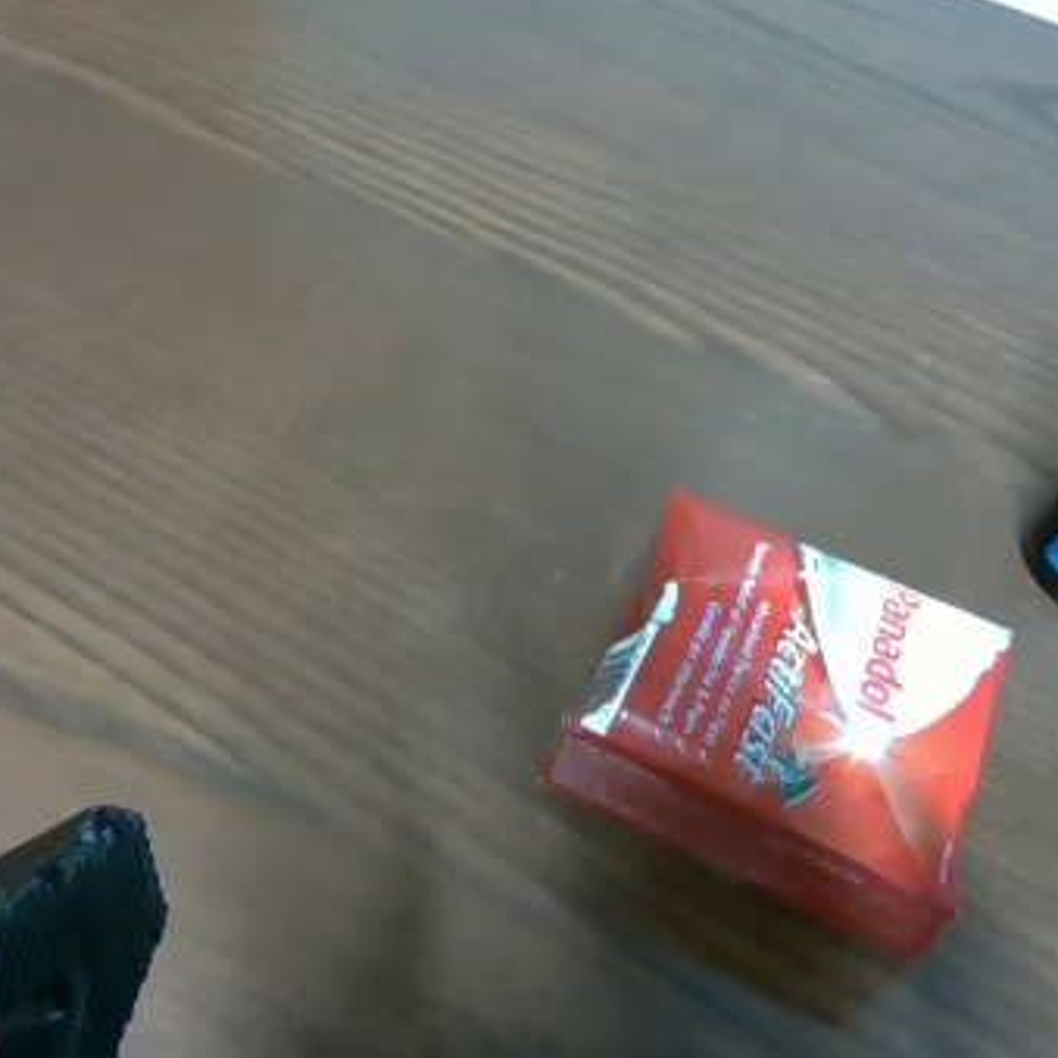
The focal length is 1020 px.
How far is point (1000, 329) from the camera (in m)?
0.35
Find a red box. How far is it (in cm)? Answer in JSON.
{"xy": [775, 728], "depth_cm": 20.4}
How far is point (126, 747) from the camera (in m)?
0.21
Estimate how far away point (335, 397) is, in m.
0.28
